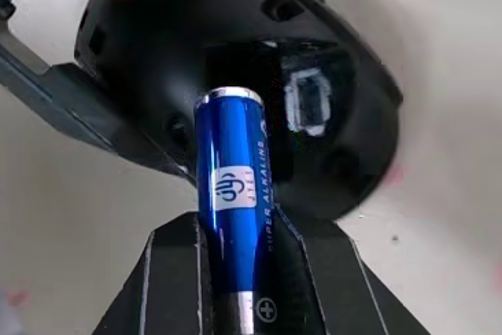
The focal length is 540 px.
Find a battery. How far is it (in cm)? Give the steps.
Position in the image: (233, 179)
Opposite edges: (201, 223), (272, 219)
Apparent size = √((272 - 201)² + (223 - 219)²) = 71 px
Actual size ≈ 1.2 cm
Depth = focal length · actual size / apparent size = 540 · 1.2 / 71 = 9.1 cm
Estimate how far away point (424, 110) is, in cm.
14.5
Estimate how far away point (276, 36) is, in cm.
13.3
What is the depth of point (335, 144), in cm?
13.7
